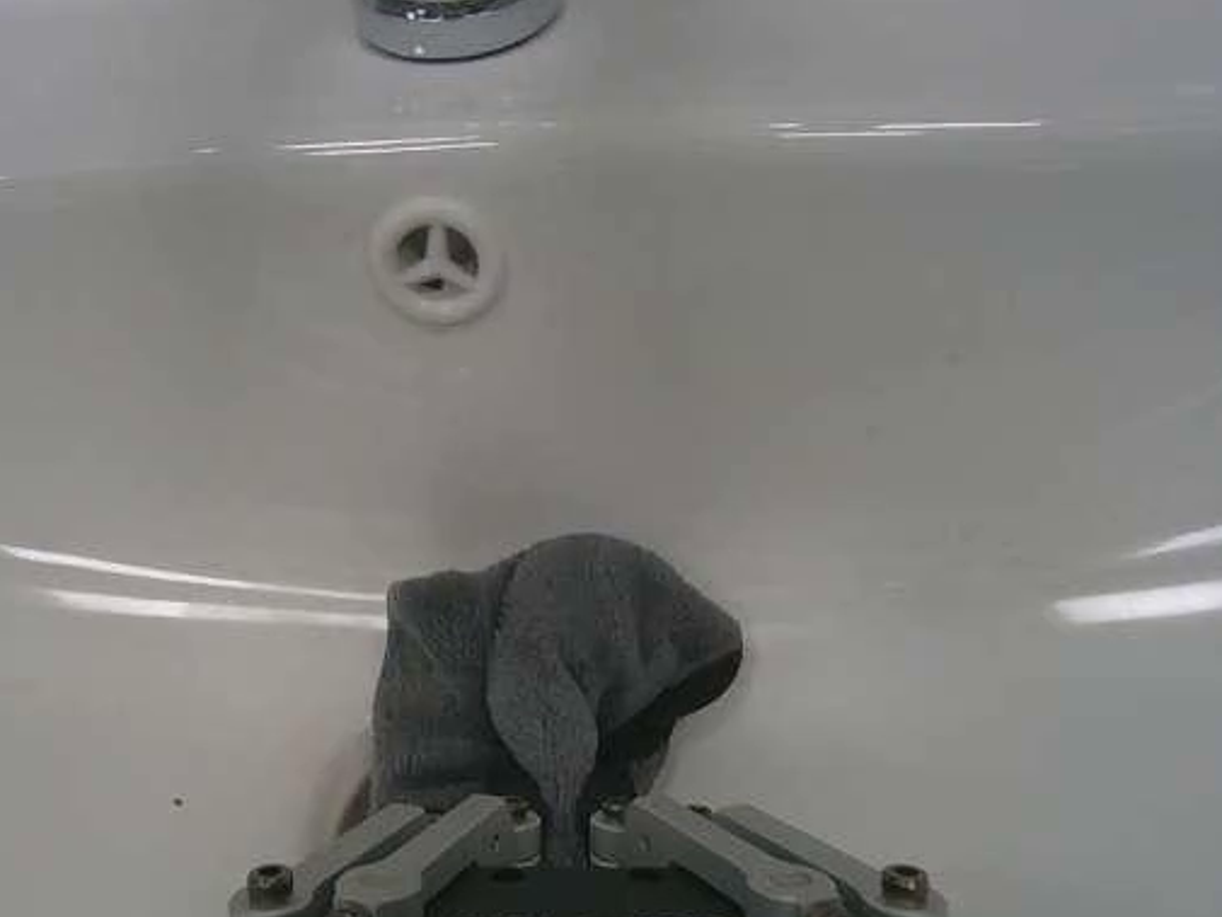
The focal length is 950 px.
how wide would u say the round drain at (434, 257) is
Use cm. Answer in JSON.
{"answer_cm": 2.6}
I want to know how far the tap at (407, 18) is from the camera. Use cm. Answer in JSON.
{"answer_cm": 20.7}
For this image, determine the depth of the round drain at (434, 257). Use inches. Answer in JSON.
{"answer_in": 8.0}
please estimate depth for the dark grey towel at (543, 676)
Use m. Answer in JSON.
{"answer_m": 0.188}
